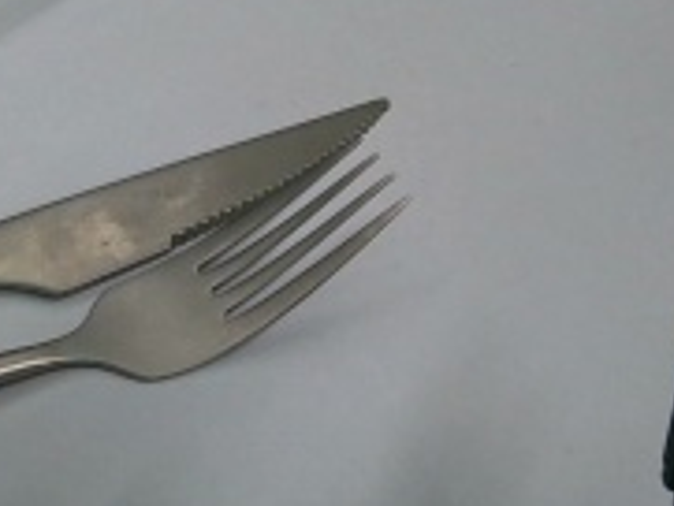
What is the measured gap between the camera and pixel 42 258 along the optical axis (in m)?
0.157

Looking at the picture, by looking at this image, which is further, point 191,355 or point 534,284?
point 534,284

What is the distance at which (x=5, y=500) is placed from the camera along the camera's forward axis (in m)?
0.127

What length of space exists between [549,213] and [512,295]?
28mm

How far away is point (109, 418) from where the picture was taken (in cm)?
14.1

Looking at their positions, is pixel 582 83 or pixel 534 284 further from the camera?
pixel 582 83

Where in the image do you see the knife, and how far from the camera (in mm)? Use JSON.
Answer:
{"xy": [124, 225], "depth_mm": 167}

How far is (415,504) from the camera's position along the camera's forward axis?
146 mm

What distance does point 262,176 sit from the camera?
0.185 metres

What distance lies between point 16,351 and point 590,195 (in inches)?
5.43

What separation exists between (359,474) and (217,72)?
109 millimetres

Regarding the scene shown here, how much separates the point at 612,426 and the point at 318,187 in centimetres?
7.8

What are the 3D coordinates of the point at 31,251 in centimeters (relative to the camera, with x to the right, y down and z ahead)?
(-6.2, 0.0, 15.7)

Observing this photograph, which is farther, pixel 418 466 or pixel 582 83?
pixel 582 83

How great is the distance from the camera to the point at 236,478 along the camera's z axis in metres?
0.140

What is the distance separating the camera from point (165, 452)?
140 mm

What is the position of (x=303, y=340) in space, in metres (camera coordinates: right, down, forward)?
(-0.007, 0.017, 0.162)

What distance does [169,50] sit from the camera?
0.205 metres
